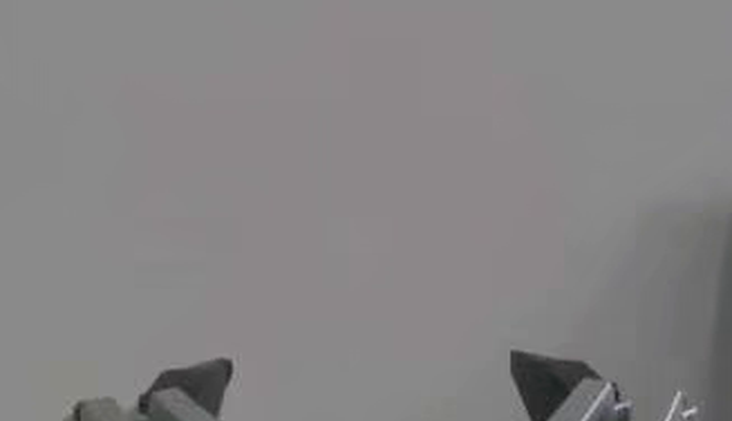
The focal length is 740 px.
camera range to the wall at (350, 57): 24.7in
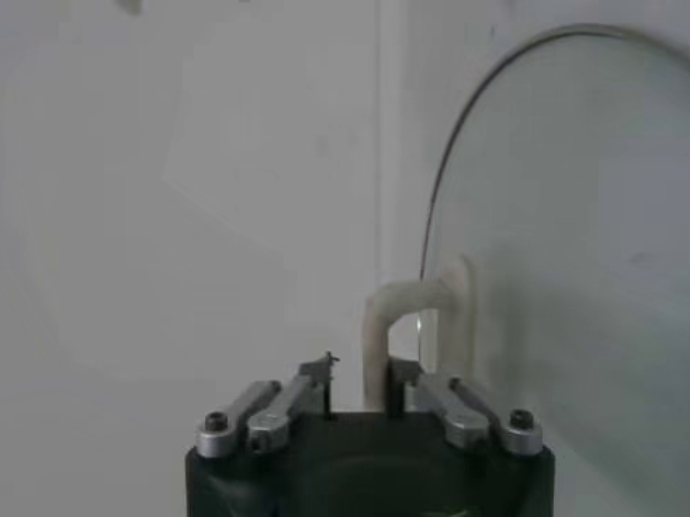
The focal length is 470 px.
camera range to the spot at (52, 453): 18.4in
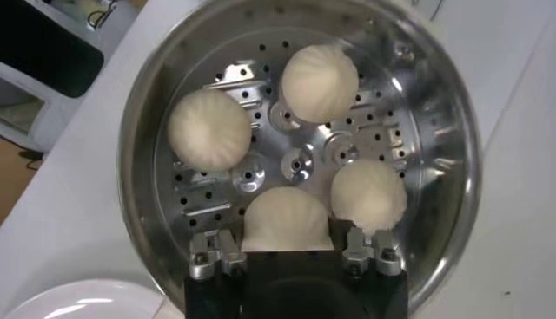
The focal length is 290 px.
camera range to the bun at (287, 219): 9.0in
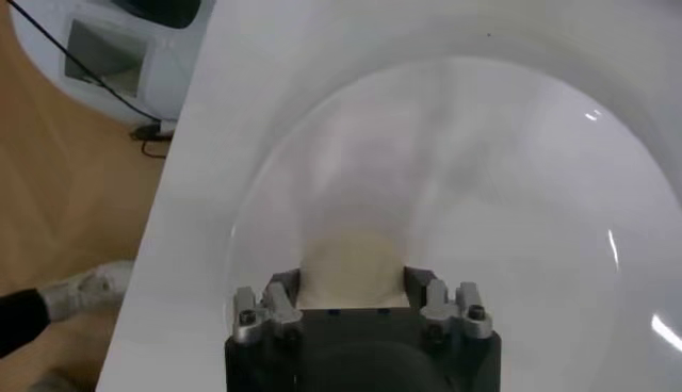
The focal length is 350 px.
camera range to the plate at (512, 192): 10.0in
